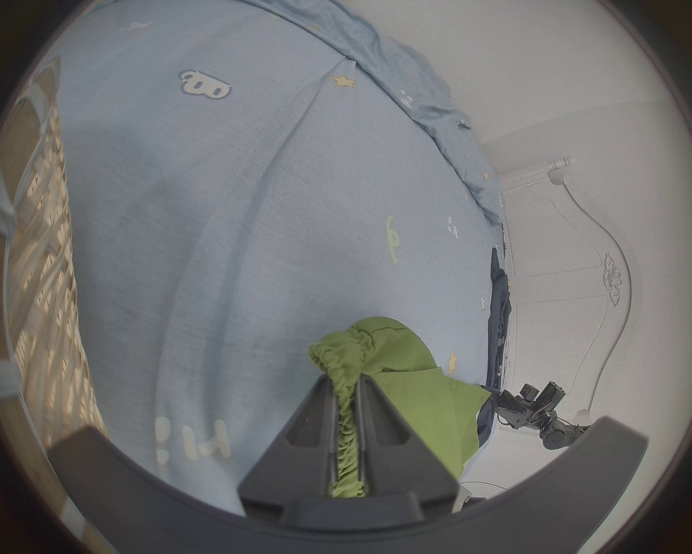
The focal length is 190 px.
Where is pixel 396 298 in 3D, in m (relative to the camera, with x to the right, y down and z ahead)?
(0.052, 0.021, 0.186)

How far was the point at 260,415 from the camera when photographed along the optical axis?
9.4 cm

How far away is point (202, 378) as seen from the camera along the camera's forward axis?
78 mm

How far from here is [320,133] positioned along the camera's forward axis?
150 millimetres

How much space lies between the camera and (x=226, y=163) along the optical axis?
9.8cm

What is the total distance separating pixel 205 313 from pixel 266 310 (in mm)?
36

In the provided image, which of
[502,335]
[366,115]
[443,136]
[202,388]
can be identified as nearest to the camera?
[202,388]

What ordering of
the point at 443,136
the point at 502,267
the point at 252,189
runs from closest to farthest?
the point at 252,189
the point at 443,136
the point at 502,267

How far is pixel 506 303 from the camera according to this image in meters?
0.589

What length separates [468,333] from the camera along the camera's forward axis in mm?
319

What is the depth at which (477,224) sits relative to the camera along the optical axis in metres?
0.468

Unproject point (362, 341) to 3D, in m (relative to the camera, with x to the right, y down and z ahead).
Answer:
(0.010, 0.038, 0.109)

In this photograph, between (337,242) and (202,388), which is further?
(337,242)

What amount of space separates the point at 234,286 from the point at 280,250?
37mm

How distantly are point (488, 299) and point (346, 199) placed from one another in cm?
50.9

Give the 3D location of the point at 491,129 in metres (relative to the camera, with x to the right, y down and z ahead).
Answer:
(1.106, -1.123, 0.949)

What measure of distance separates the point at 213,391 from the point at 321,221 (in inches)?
5.29

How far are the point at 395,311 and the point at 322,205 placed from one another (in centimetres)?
12.1

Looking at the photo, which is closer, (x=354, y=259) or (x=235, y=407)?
(x=235, y=407)

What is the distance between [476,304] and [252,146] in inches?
18.36

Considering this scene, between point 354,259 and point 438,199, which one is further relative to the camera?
point 438,199

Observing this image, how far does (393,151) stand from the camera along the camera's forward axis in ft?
0.745

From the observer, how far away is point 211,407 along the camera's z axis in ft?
0.253
